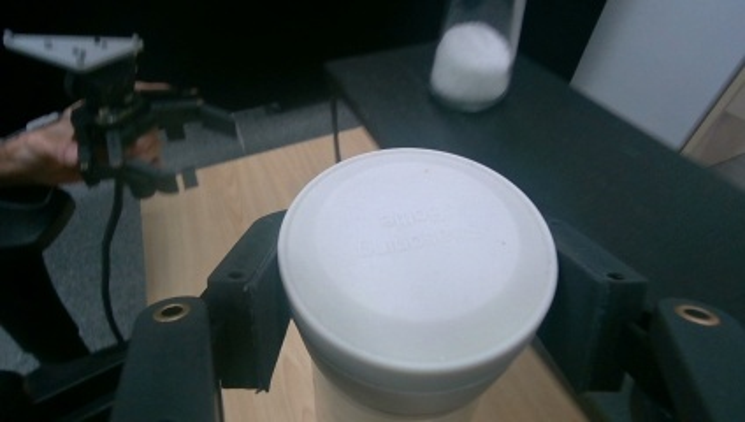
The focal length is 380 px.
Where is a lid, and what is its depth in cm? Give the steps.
Position in the image: (417, 255)
Endpoints: (296, 320), (551, 235)
Size in pixels = √((551 - 296)² + (320 - 235)²) = 269 px
Actual size ≈ 6.2 cm
Distance from the camera = focal length · actual size / size in pixels = 380 · 6.2 / 269 = 8.8 cm
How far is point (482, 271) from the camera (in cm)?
8.4
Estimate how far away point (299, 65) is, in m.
1.060
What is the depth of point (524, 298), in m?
0.079
